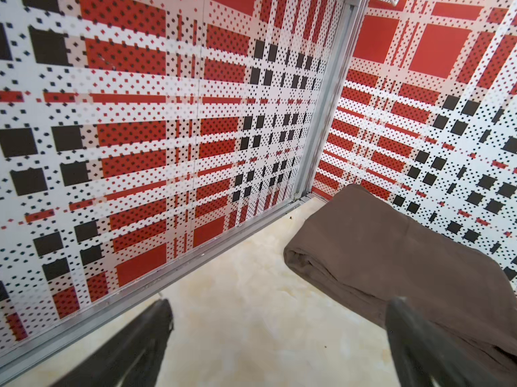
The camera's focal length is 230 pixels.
**Question:** Is the brown fabric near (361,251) rightward of where the gripper currently is?
1) Yes
2) No
**Answer:** 1)

**Question:** Teleop check — nudging the hand 11 cm forward, would it still be short of the brown fabric?
1) Yes
2) No
**Answer:** 1)

